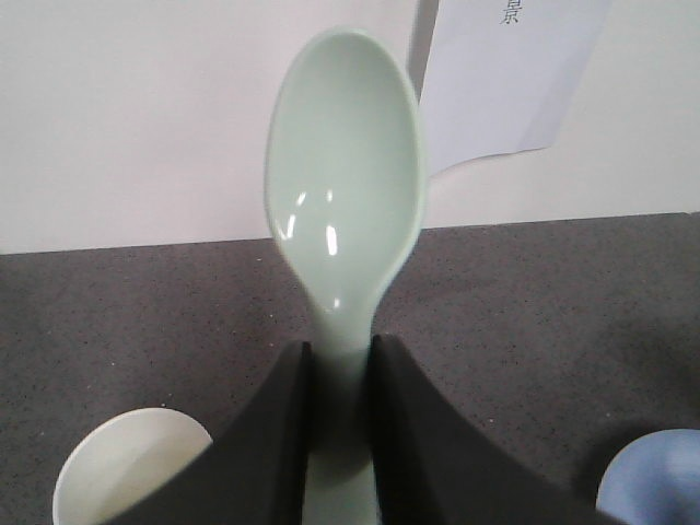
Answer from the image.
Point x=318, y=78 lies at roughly 0.13 meters from the camera.
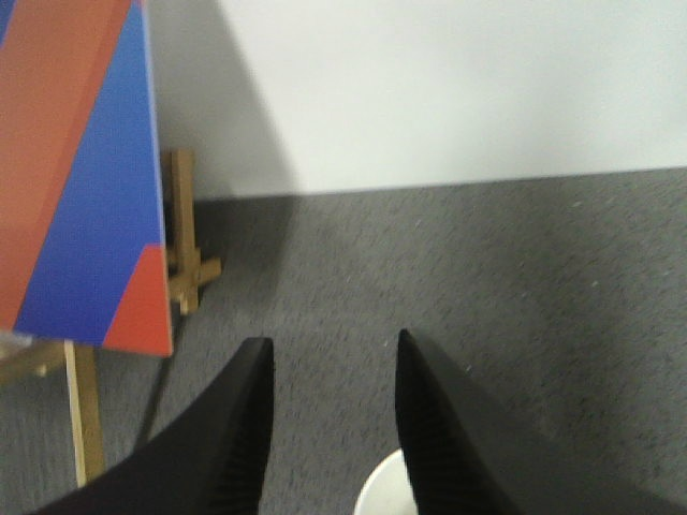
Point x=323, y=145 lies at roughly 0.51 meters from the camera.
